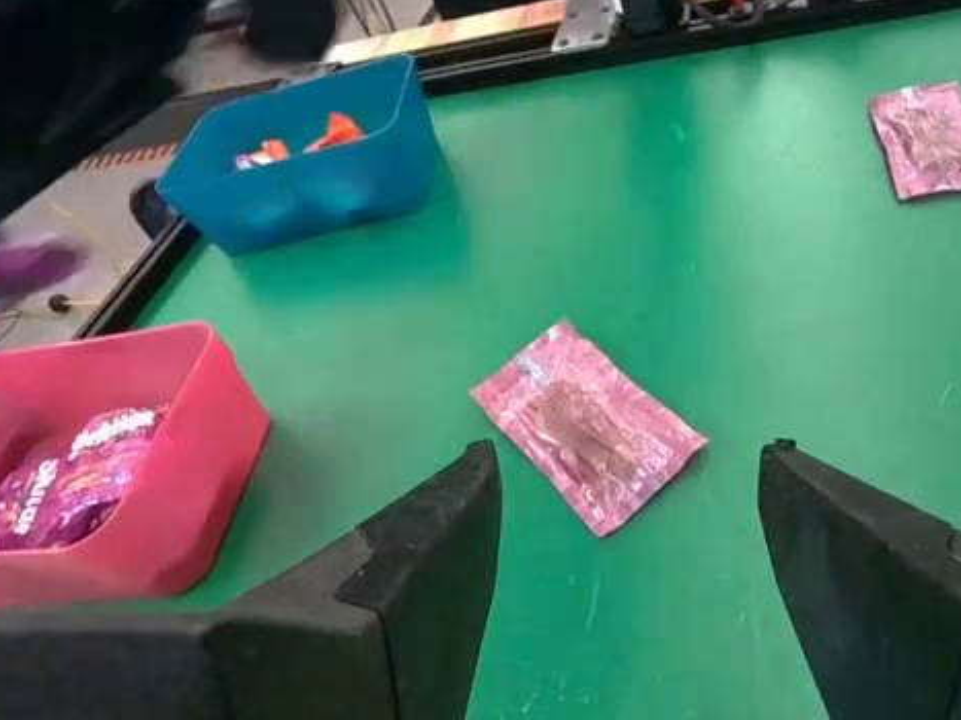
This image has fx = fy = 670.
### Determine the physical width of the pale pink packet located at column 599, row 435. Measure in m. Format: JSON
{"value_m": 0.060}

### what is distance between the pale pink packet located at column 599, row 435 and the pink candy packet located at column 943, row 157
Measure in m. Format: JSON
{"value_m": 0.254}

